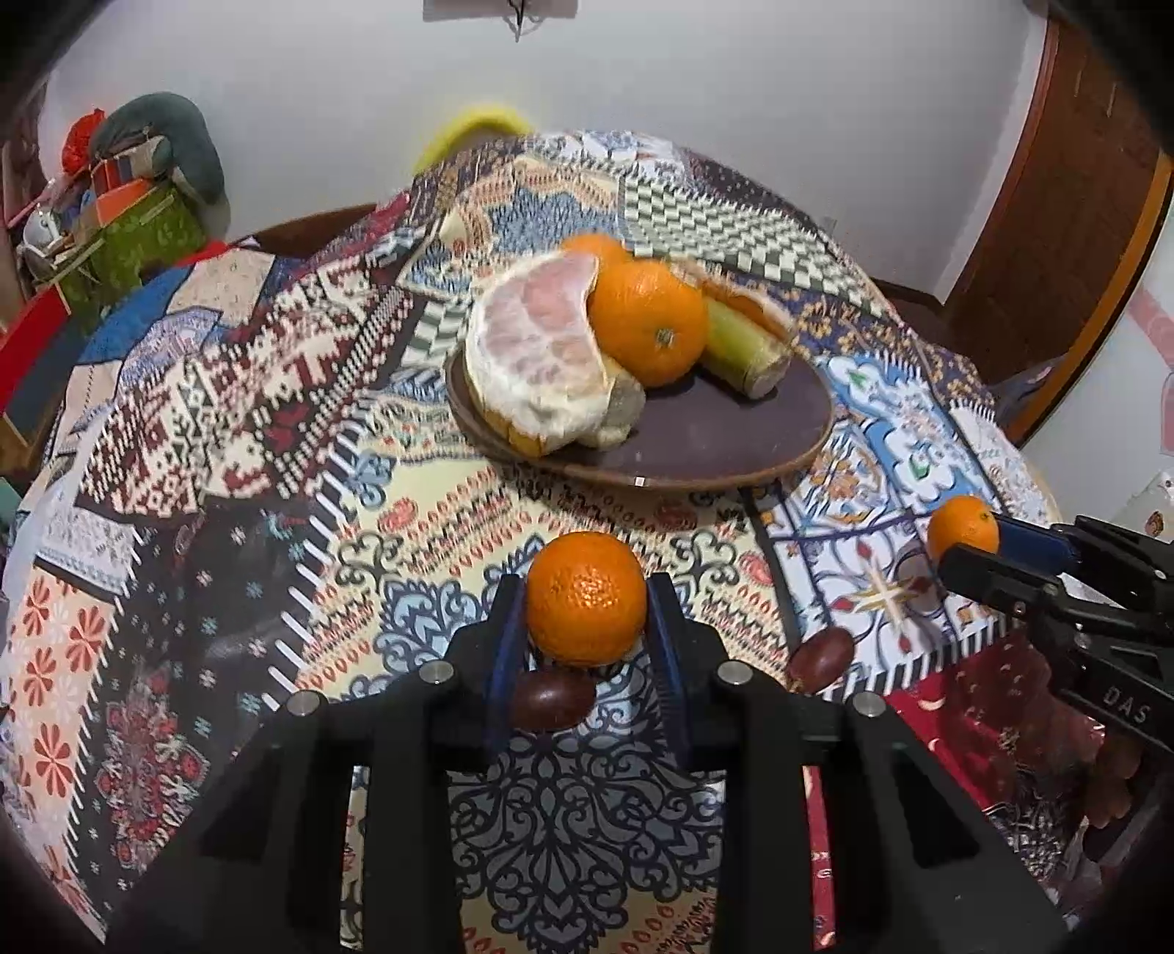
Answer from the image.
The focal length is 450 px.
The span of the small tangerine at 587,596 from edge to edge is 3.1 centimetres.
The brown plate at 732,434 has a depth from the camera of 20.4 centimetres.
